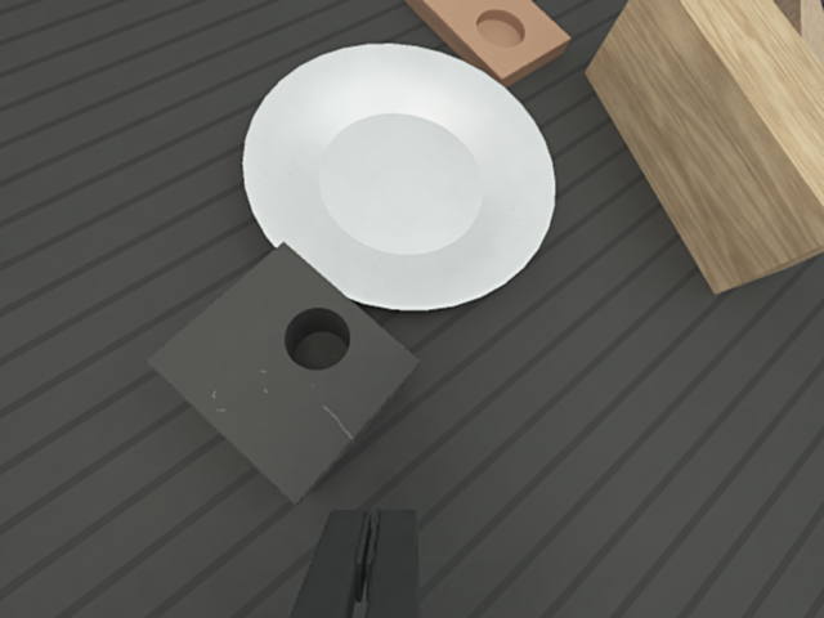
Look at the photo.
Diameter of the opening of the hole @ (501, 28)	0.032 metres
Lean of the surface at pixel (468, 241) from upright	64°
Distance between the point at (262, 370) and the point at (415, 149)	0.156 metres
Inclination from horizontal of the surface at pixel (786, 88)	0°
